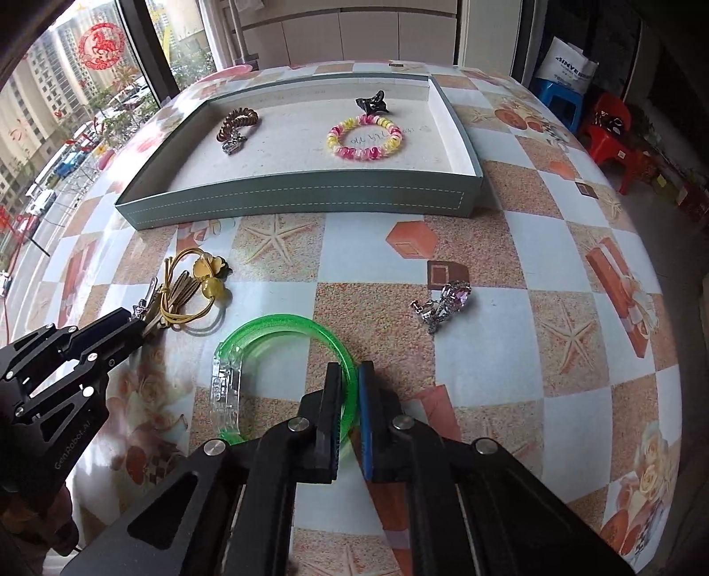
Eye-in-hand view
Point x=363, y=410 or point x=465, y=310: which one is farther away from the camera?
Point x=465, y=310
Where along the depth axis is point x=529, y=249, counting from the camera?
Roughly 0.153 m
distance the silver-pink brooch located at x=443, y=303 and point x=166, y=177
Roughly 0.289 m
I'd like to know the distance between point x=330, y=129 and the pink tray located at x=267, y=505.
I don't see any pink tray in this image.
